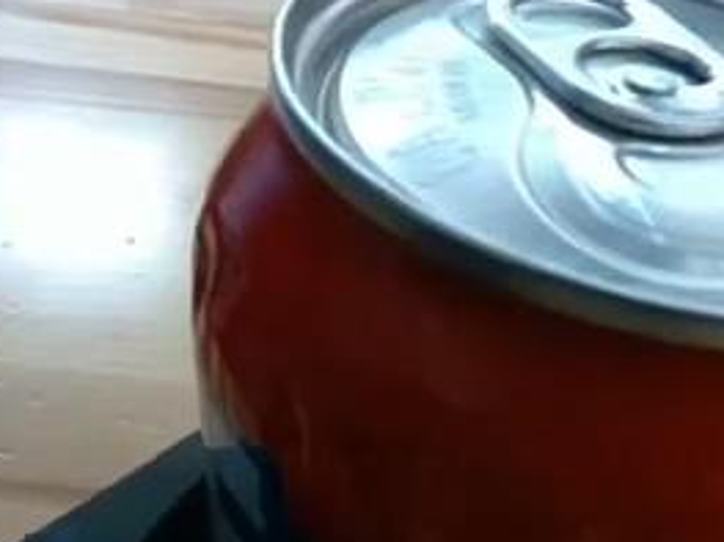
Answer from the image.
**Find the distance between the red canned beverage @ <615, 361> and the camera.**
Approximately 2.1 inches.

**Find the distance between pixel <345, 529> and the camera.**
Approximately 2.5 inches.

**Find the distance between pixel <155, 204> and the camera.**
Approximately 9.8 inches.

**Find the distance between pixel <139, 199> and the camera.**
Approximately 9.9 inches.

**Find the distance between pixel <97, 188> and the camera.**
Approximately 10.0 inches.

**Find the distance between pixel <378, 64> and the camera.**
Approximately 2.8 inches.

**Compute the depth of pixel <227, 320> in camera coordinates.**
Approximately 2.7 inches.

